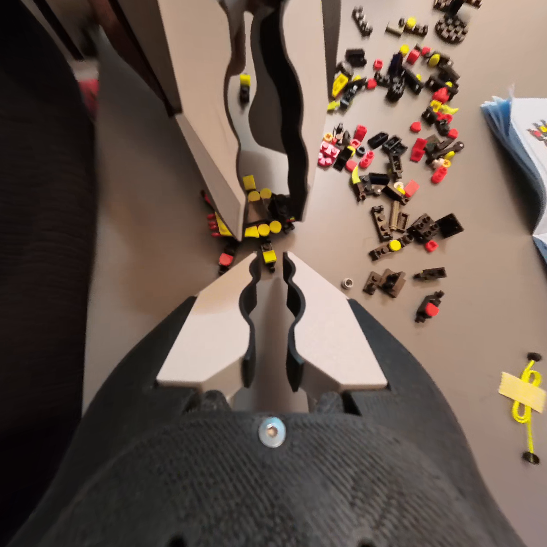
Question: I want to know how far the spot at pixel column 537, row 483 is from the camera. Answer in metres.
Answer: 0.155 metres

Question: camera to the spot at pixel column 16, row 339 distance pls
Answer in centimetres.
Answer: 12.0 centimetres

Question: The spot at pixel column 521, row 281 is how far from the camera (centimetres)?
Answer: 18.4 centimetres

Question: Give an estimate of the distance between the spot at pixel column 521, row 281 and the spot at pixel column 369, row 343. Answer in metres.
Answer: 0.200 metres

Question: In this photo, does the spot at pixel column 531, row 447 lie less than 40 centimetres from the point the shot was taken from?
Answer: Yep

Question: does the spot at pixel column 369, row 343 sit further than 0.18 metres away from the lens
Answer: Nope

